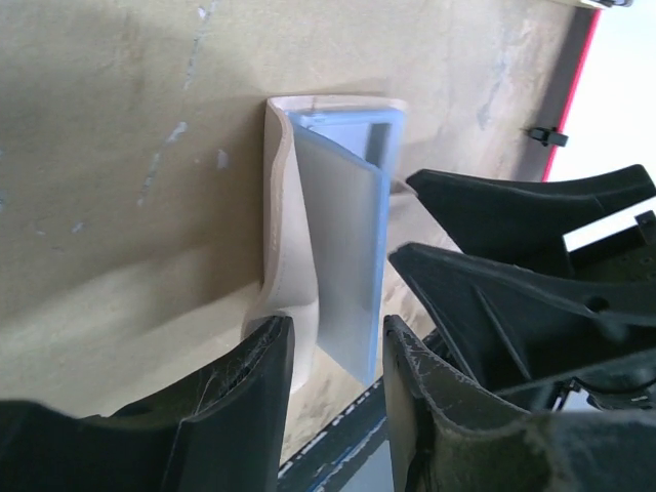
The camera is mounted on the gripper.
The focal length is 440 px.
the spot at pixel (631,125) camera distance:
19.3 inches
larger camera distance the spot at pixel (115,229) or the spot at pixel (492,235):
the spot at pixel (492,235)
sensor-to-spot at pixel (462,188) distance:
8.9 inches
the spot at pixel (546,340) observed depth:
7.2 inches
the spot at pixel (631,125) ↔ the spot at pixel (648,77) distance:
2.1 inches
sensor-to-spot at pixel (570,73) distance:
20.5 inches
